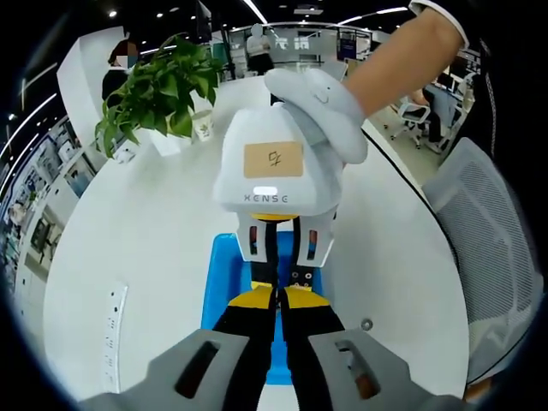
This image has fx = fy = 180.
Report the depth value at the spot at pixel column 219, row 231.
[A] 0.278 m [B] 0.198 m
A
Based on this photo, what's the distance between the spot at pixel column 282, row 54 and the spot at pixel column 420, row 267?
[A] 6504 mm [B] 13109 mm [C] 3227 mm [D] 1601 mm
A
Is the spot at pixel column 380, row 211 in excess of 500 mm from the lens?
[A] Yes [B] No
B
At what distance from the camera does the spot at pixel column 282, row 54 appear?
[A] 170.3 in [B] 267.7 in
A
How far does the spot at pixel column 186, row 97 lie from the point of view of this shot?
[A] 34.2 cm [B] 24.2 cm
A
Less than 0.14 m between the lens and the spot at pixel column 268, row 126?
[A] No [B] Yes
B
